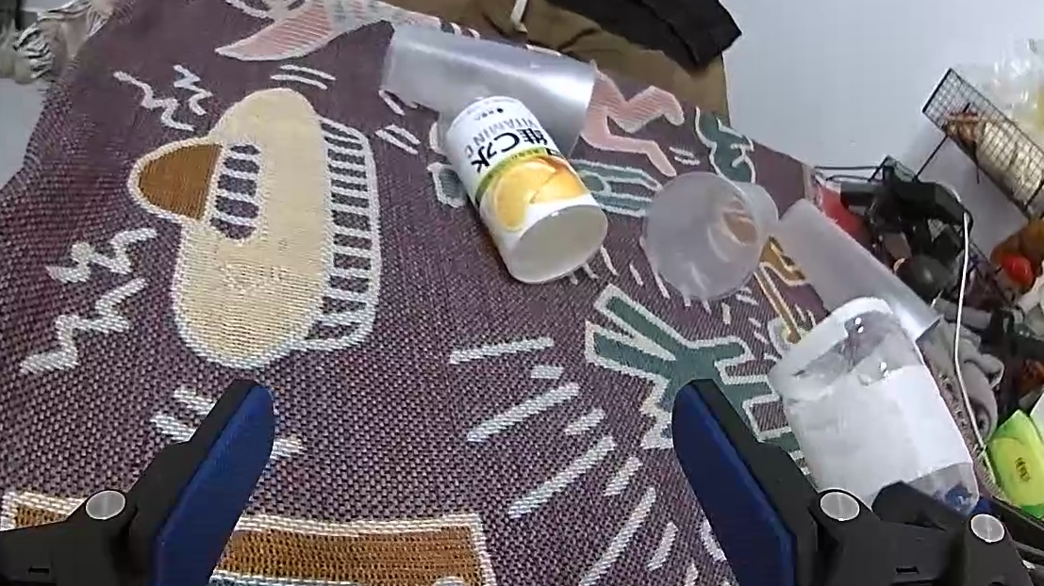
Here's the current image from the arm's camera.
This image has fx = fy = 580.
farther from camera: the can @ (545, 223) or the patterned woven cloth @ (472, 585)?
The can is the farther one.
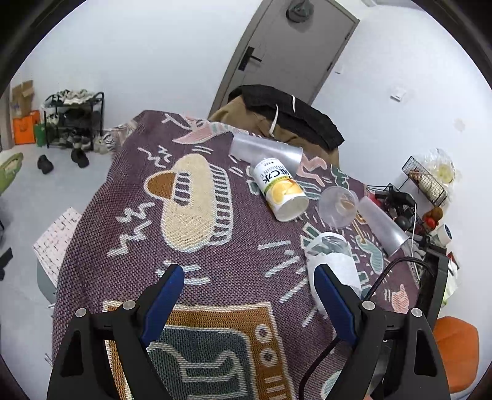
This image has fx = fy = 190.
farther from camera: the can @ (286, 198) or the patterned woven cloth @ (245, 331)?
The can is the farther one.
